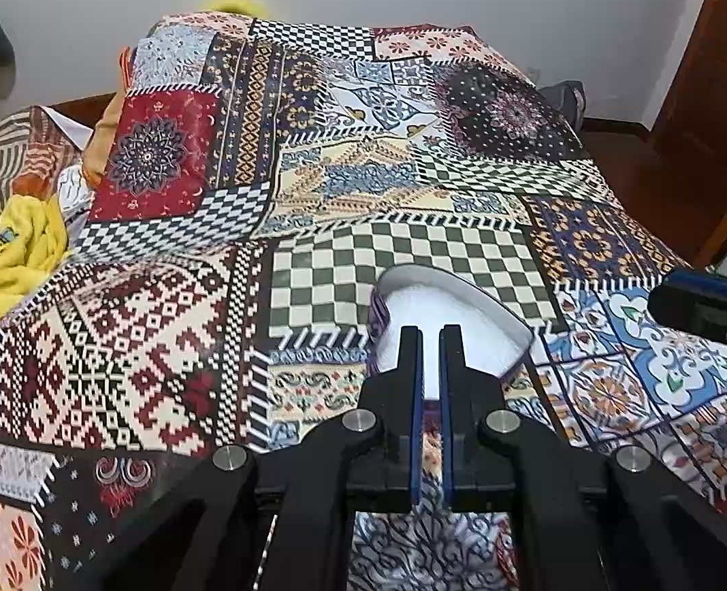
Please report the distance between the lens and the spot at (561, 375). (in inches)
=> ~10.0 in
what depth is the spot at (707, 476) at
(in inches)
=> ~7.0 in
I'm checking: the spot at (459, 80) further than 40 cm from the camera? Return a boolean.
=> true
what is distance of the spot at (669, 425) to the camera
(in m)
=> ~0.217 m
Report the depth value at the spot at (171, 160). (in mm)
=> ~488 mm
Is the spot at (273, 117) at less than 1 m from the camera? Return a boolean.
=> true
